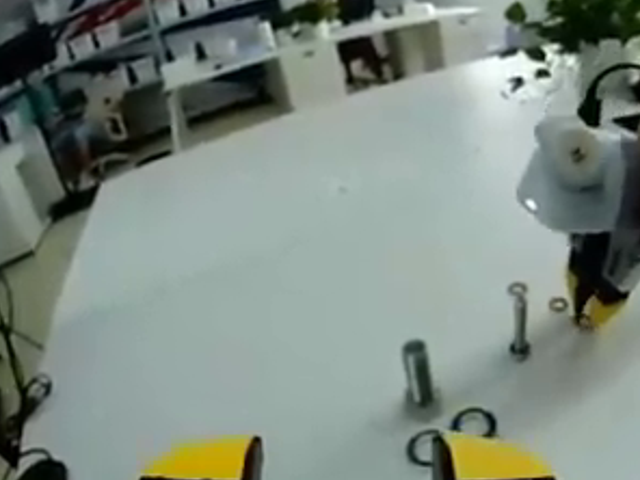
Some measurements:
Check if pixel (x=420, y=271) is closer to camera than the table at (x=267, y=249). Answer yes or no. Yes
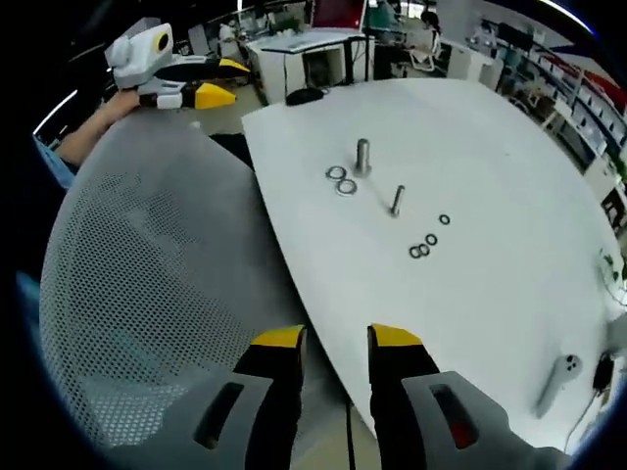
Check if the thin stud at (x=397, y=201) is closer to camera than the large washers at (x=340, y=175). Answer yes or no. Yes
